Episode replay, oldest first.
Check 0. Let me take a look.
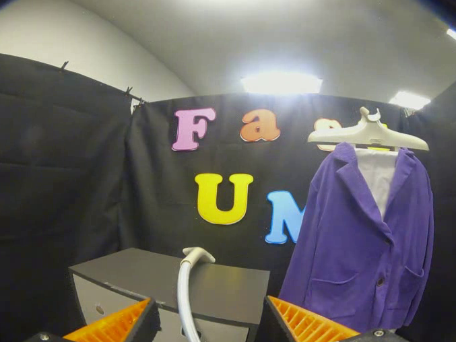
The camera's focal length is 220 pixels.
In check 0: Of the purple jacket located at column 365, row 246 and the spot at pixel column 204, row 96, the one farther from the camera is the spot at pixel column 204, row 96.
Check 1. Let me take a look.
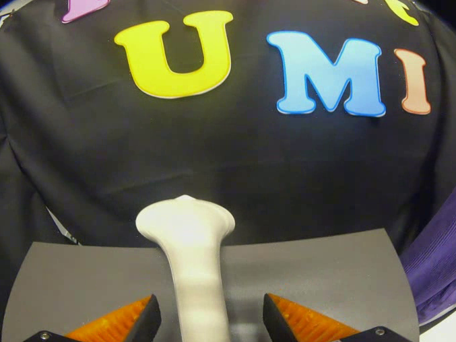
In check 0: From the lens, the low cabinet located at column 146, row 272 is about 52.2 centimeters away.
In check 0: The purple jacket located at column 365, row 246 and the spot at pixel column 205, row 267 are 47.3 centimeters apart.
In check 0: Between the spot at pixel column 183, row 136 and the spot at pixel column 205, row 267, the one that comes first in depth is the spot at pixel column 205, row 267.
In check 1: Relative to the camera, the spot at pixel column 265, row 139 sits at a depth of 63.3 centimeters.
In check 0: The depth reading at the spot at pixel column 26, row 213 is 64.7 centimeters.
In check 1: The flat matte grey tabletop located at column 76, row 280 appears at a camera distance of 20.0 centimeters.
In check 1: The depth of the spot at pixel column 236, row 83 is 54.7 centimeters.
